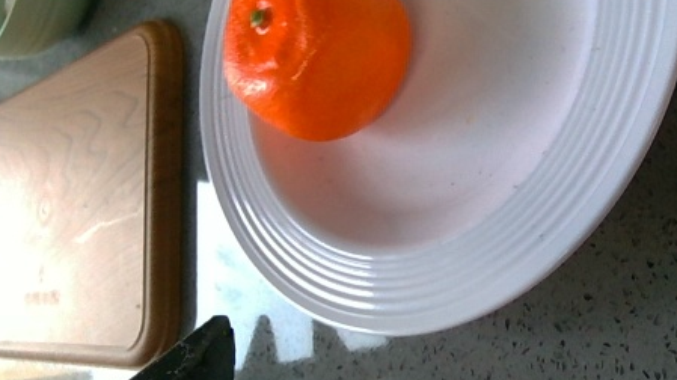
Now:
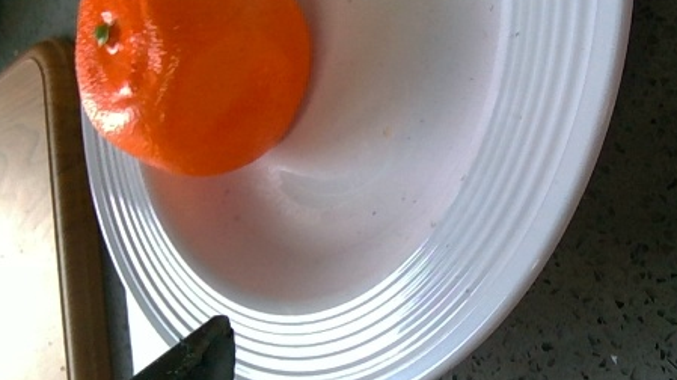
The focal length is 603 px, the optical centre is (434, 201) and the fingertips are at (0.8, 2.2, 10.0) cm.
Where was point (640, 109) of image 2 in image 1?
out of view
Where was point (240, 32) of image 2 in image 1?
[368, 27]
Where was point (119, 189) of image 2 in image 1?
[230, 147]
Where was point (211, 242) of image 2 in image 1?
[307, 195]
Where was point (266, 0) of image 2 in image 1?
[387, 5]
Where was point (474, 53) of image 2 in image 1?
[551, 63]
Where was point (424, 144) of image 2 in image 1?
[501, 131]
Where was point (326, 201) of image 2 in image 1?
[410, 171]
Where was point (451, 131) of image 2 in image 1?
[526, 123]
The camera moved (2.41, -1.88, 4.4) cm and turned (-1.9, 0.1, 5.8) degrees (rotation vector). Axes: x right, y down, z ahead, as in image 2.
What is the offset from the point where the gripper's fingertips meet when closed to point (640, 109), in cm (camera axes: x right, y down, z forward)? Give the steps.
Same point in image 1: out of view, so can't triangulate
Depth by eye ≈ 14.7 cm
Right of the camera = (x − centre x) × depth ÷ focal length = (640 − 434) × 14.7 ÷ 603 = 5.0 cm
Down from the camera = (y − centre y) × depth ÷ focal length = (109 − 201) × 14.7 ÷ 603 = -2.2 cm
Offset = (right, down, depth) − fingertips = (5.0, -2.2, 14.7) − (0.8, 2.2, 10.0) = (4.2, -4.4, 4.7) cm
Between the fingers? no
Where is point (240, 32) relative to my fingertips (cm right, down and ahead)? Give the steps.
Same point in image 1: (368, 27)
Lens distortion: small
With the camera's turn undone = (368, 27) rotated by (1.9, -0.1, -5.8) degrees = (348, 13)
Disparity in x = 348 − 240 = 108 px
Pixels from centre = 348 − 434 = -86 px
Depth = (focal length × move right − pixels from centre × move ahead) ÷ disparity = (603 × 2.41 − (-86) × 4.4) ÷ 108 = (1453.23 − (-378.4)) ÷ 108 = 1831.63 ÷ 108 = 17.0 cm
Right of the camera = (x − centre x) × depth ÷ focal length = (240 − 434) × 17.0 ÷ 603 = -5.5 cm
Down from the camera = (y − centre y) × depth ÷ focal length = (32 − 201) × 17.0 ÷ 603 = -4.8 cm
Offset = (right, down, depth) − fingertips = (-5.5, -4.8, 17.0) − (0.8, 2.2, 10.0) = (-6.3, -7.0, 7.0) cm
Between the fingers? no
